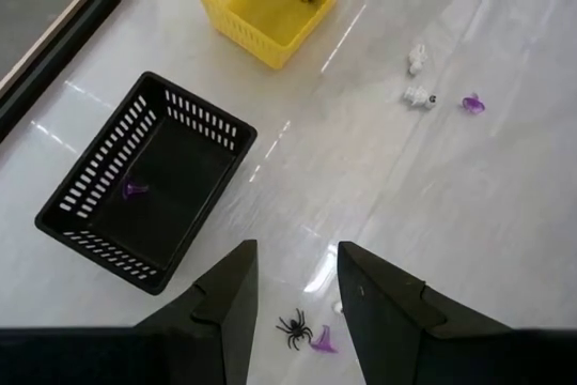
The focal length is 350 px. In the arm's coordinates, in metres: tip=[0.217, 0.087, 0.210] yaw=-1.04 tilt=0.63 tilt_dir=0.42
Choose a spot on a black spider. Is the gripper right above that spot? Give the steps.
Black spider: at (296, 325)
Where the gripper would land: (261, 280)
Offset right in the picture ~ 0.031 m
Offset up in the picture ~ -0.039 m
Picture right, in the arm's axes = (cos(yaw), sin(yaw)) = (cos(-1.04), sin(-1.04)) = (0.506, -0.862)
Picture up, in the arm's axes = (-sin(yaw), cos(yaw)) = (0.862, 0.506)
Move = offset right * picture right + offset up * picture up = 0.031 * (0.506, -0.862) + (-0.039) * (0.862, 0.506) = (-0.018, -0.046) m
Target = tip + move = (0.217, 0.087) + (-0.018, -0.046) = (0.199, 0.041) m
Distance to move = sqrt((-0.018)**2 + (-0.046)**2) = 0.049 m
Lined up (within 0.02 m)? 0.049 >= 0.02, so no
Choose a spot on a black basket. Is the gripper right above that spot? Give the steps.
Black basket: at (95, 182)
Where the gripper would land: (261, 280)
Offset right in the picture ~ -0.144 m
Offset up in the picture ~ 0.080 m
Picture right, in the arm's axes = (cos(yaw), sin(yaw)) = (cos(-1.04), sin(-1.04)) = (0.506, -0.862)
Picture up, in the arm's axes = (-sin(yaw), cos(yaw)) = (0.862, 0.506)
Move = offset right * picture right + offset up * picture up = -0.144 * (0.506, -0.862) + 0.080 * (0.862, 0.506) = (-0.004, 0.165) m
Target = tip + move = (0.217, 0.087) + (-0.004, 0.165) = (0.213, 0.252) m
Distance to move = sqrt((-0.004)**2 + 0.165**2) = 0.165 m
Lined up (within 0.02 m)? 0.165 >= 0.02, so no
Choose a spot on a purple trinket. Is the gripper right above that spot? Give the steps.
Purple trinket: at (326, 341)
Where the gripper would land: (261, 280)
Offset right in the picture ~ 0.057 m
Offset up in the picture ~ -0.052 m
Picture right, in the arm's axes = (cos(yaw), sin(yaw)) = (cos(-1.04), sin(-1.04)) = (0.506, -0.862)
Picture up, in the arm's axes = (-sin(yaw), cos(yaw)) = (0.862, 0.506)
Move = offset right * picture right + offset up * picture up = 0.057 * (0.506, -0.862) + (-0.052) * (0.862, 0.506) = (-0.016, -0.075) m
Target = tip + move = (0.217, 0.087) + (-0.016, -0.075) = (0.201, 0.012) m
Distance to move = sqrt((-0.016)**2 + (-0.075)**2) = 0.077 m
Lined up (within 0.02 m)? 0.077 >= 0.02, so no
